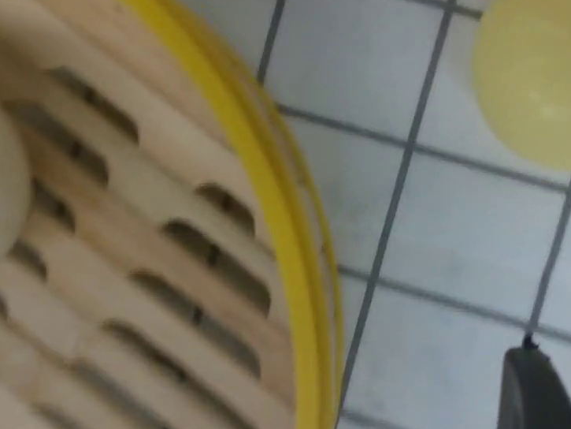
[request] Measured from the camera, is pixel (446, 201) farther than pixel (530, 410)? Answer yes or no.
[reply] Yes
[request] Determine whether pixel (203, 108) is positioned farther from the camera than pixel (344, 245). Answer yes or no.
[reply] No
[request] camera to pixel (285, 253) longer than camera to pixel (178, 95)? Answer yes or no.
[reply] No
[request] What's the depth to pixel (102, 277) in cm? Round it. Reply in plain English.
[reply] Roughly 20 cm from the viewpoint.
[request] What is the distance between pixel (178, 95) and pixel (102, 277), measured point to point in cm? Round it. Reply in plain English.
[reply] Roughly 5 cm in a straight line.
